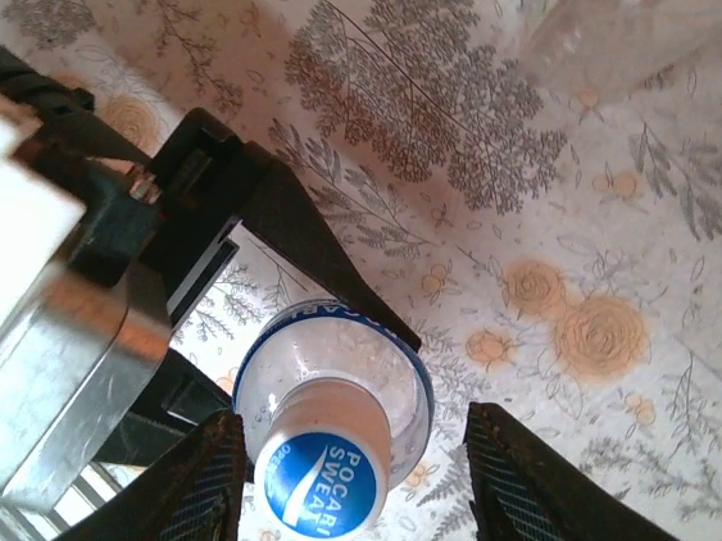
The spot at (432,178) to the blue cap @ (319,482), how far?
approximately 18.4 centimeters
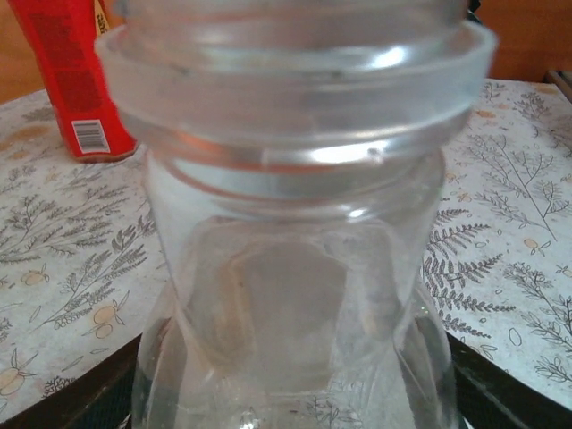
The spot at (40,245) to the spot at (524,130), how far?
approximately 45.4 centimeters
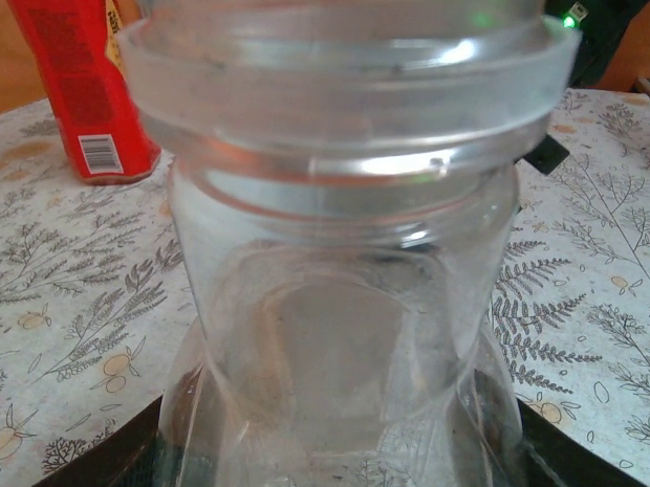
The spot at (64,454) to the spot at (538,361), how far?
approximately 20.1 centimeters
